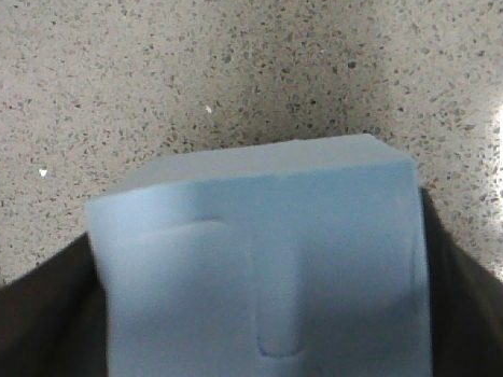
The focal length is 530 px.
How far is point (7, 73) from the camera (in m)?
0.27
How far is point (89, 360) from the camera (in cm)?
9.2
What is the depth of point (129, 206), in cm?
8.9
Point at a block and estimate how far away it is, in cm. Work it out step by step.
Position in the image: (263, 268)
Edge pixels: (108, 304), (426, 274)
Size in the image = √((426 − 108)² + (304 − 274)²) = 319 px
Physical size ≈ 5.5 cm
Distance from the camera = focal length × physical size / size in the image = 530 × 5.5 / 319 = 9.1 cm
